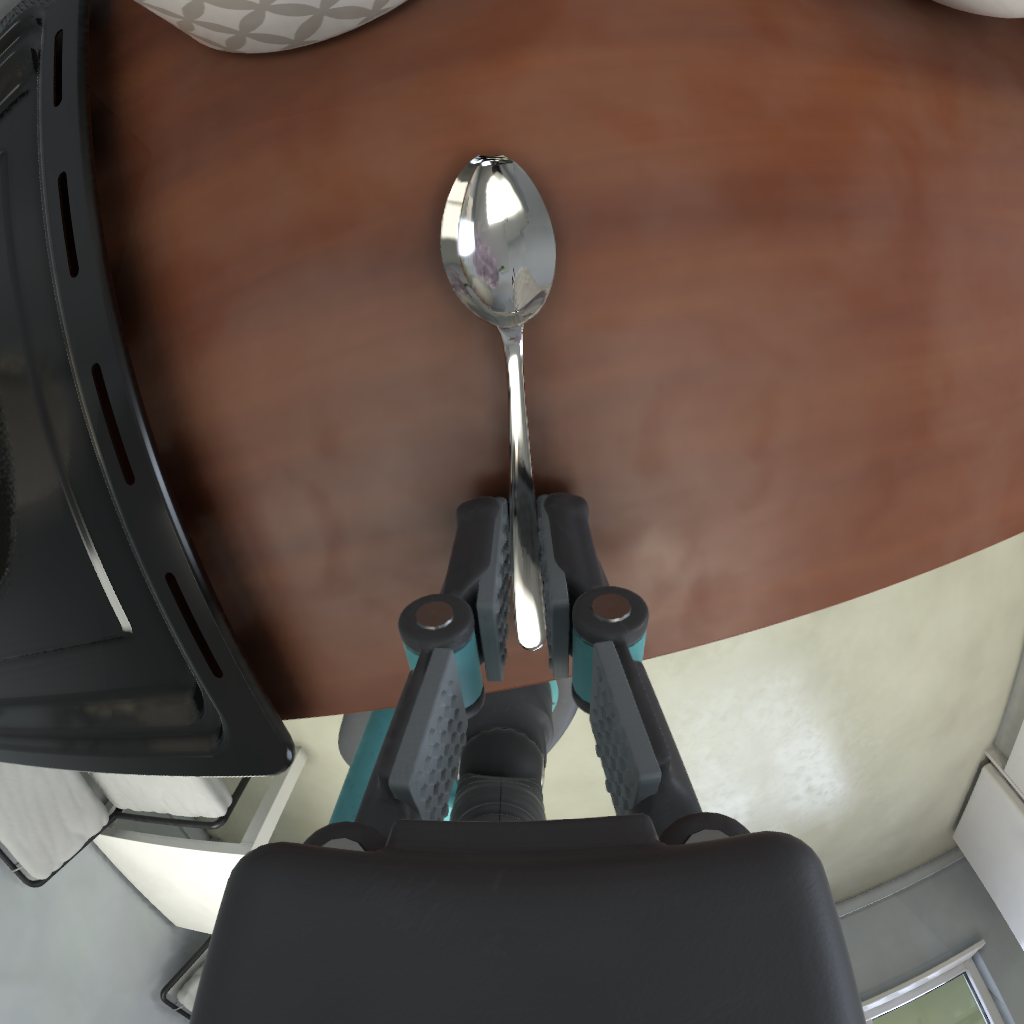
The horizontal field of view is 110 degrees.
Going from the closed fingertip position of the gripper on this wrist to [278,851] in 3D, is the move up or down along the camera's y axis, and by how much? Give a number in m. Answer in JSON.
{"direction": "down", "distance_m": 0.026}

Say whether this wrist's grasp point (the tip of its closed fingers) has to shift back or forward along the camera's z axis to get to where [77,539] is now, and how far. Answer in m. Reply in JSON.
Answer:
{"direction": "forward", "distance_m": 0.019}

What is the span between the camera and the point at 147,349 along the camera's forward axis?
13.6 cm

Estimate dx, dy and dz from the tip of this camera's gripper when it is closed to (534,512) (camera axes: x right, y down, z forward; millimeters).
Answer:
(3, -13, 7)

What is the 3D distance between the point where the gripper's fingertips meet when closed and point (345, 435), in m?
0.062

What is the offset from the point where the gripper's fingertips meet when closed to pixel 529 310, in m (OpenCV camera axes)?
(0.001, -0.063, -0.011)

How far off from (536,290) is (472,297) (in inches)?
0.64

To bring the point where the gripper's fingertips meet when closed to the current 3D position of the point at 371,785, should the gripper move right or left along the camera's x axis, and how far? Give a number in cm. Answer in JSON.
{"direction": "left", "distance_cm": 2.6}

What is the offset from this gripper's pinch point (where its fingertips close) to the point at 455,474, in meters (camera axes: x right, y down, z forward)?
(-0.019, -0.024, 0.011)

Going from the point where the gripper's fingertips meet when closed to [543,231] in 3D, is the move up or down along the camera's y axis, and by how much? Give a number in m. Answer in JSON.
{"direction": "up", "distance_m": 0.084}

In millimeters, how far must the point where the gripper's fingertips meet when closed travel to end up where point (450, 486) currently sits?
31

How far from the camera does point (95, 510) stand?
0.500ft

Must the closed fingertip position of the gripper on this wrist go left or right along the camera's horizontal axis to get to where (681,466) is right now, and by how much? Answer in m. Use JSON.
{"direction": "right", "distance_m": 0.044}

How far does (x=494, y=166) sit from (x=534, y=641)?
0.134m

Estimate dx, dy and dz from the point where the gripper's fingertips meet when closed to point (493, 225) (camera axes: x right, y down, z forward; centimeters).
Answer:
(-0.8, -8.7, -1.3)

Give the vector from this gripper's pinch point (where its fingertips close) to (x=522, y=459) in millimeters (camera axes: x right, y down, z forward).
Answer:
(-1, -27, -1)

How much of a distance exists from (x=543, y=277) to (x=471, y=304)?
2.0 centimetres

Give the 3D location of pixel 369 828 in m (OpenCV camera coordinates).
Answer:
(-0.020, 0.044, 0.063)

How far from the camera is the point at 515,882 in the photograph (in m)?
0.046

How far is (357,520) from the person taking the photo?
152 millimetres
